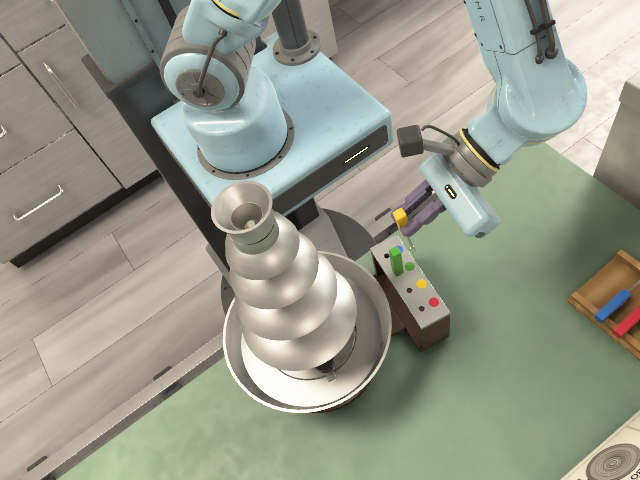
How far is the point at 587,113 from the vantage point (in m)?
1.875

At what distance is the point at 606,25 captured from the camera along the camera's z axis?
6.760 feet

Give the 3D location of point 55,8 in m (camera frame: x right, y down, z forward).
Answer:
(-0.665, -0.582, 1.419)

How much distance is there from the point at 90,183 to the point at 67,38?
49.7 cm

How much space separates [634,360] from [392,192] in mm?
1149

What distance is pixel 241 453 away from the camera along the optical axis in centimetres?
79.9

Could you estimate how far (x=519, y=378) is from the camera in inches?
30.81

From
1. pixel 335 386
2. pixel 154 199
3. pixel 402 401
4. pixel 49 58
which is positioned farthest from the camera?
pixel 154 199

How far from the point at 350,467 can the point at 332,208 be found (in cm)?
117.7

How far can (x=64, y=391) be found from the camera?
5.578 ft

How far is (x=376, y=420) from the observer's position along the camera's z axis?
788 mm

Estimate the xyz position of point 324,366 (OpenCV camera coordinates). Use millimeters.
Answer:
(6, 164, 731)

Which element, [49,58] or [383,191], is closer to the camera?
[49,58]

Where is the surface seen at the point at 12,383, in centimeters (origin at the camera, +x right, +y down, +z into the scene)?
(-95.1, 44.4, 174.7)

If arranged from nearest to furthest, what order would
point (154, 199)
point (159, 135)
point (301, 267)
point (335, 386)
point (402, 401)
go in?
point (301, 267) < point (335, 386) < point (402, 401) < point (159, 135) < point (154, 199)

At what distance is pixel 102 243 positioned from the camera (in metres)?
1.966

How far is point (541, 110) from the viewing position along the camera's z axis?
1.848 ft

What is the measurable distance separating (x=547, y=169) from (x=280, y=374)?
0.560m

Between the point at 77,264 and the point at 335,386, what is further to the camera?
the point at 77,264

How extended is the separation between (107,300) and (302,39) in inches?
47.61

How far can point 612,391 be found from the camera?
2.468 feet

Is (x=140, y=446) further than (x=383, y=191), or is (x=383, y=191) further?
(x=383, y=191)

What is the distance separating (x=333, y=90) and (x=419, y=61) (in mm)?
1302
